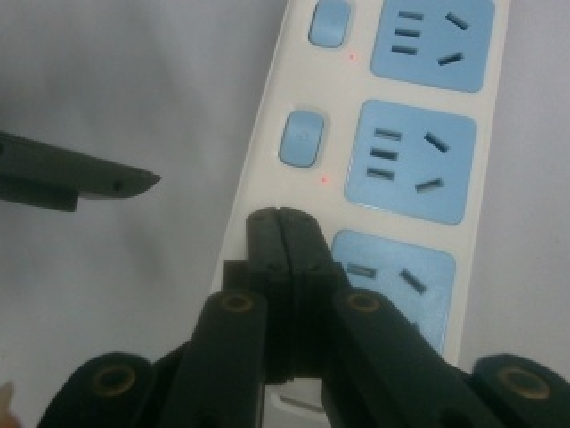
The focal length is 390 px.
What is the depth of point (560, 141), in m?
0.140
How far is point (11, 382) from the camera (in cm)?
14.0
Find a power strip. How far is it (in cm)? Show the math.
Pixel: (371, 141)
Edge pixels: (250, 147), (483, 182)
Span in the image = sqrt((483 - 250)**2 + (182 - 147)**2) = 236 px
Physical span ~ 6.9 cm
Distance = focal length * physical span / span in the image = 390 * 6.9 / 236 = 11.4 cm
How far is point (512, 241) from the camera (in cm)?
13.5
